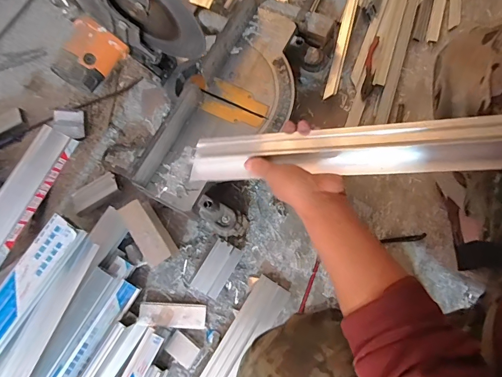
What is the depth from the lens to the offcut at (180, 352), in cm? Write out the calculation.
Edge pixels: (168, 339), (195, 360)
True size parallel to the image plane ≈ 6.9 cm
Apparent size = √((195 - 168)² + (360 - 339)²) = 34 px
Focal length ≈ 360 px
Depth = focal length × true size / apparent size = 360 × 6.9 / 34 = 73.1 cm
